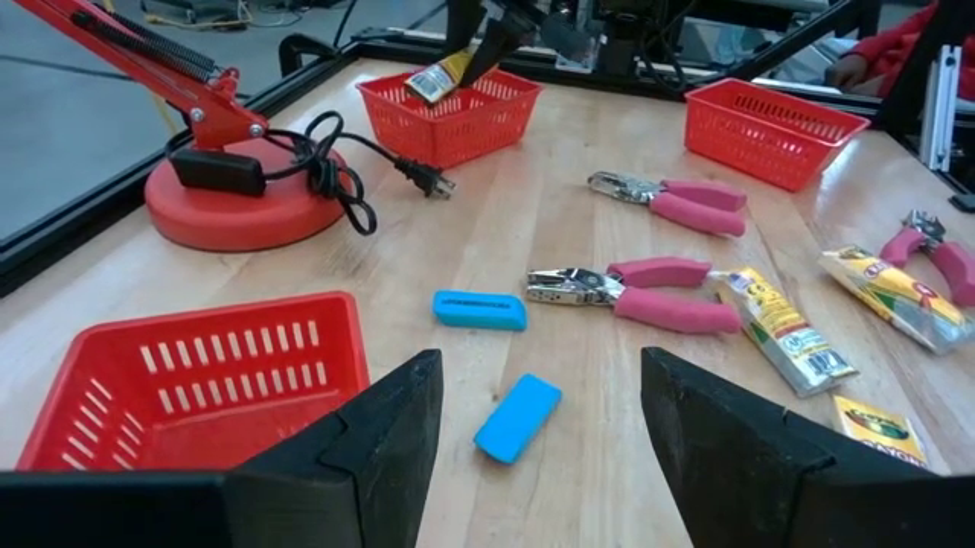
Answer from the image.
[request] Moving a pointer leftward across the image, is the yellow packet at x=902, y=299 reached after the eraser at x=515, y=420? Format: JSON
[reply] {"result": "no"}
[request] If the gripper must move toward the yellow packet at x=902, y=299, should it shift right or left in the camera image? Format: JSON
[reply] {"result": "right"}
